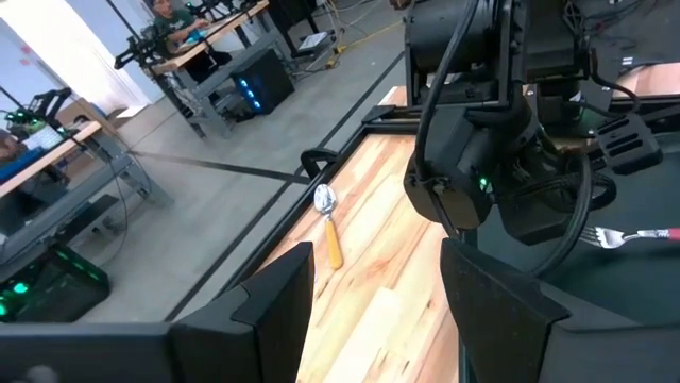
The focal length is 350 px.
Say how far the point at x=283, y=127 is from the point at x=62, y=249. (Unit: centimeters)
About 203.6 centimeters

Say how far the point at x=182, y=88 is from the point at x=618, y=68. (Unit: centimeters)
About 373.9 centimeters

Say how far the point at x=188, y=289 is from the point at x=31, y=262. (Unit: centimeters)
About 129.6 centimeters

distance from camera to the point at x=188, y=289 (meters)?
About 2.166 meters

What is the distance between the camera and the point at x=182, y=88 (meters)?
About 3.514 meters

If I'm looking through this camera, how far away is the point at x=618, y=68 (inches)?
About 21.7 inches

